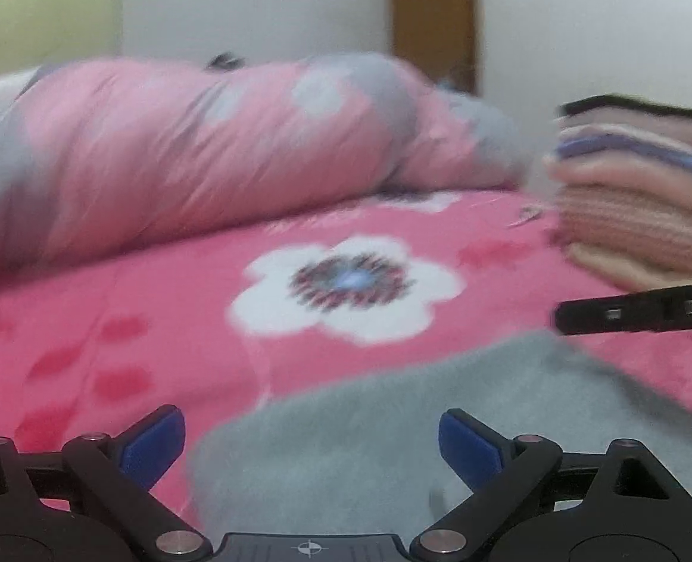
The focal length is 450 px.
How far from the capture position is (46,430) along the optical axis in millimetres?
225

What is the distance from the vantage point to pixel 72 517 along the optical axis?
0.06 meters

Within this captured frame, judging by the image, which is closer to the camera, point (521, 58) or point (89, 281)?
point (89, 281)

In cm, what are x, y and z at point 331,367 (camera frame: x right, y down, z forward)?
(-1.0, 6.2, 31.7)

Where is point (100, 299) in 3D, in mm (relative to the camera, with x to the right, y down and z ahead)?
(-249, 16, 406)

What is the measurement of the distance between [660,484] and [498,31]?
2183 mm

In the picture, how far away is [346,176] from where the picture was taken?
69.3 centimetres

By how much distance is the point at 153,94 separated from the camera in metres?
0.51

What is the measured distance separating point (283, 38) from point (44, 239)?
2288mm

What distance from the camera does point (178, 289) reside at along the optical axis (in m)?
0.43

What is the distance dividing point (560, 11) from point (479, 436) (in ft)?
6.33

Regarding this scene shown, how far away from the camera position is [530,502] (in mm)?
74

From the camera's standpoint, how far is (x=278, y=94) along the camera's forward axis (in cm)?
61.6

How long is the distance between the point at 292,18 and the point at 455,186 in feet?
6.50

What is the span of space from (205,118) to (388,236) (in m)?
0.29

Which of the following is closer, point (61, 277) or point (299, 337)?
point (299, 337)

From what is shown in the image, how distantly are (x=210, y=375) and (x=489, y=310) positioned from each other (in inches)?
10.24

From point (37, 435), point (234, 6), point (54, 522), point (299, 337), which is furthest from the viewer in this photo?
point (234, 6)

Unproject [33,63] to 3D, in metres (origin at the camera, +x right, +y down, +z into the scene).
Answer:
(-1.354, -1.008, 1.457)

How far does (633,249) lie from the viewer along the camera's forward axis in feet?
1.53

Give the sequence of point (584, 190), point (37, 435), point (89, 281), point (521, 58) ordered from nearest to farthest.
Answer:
point (37, 435)
point (89, 281)
point (584, 190)
point (521, 58)

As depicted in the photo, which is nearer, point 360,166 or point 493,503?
point 493,503

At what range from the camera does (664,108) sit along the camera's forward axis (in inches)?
15.11
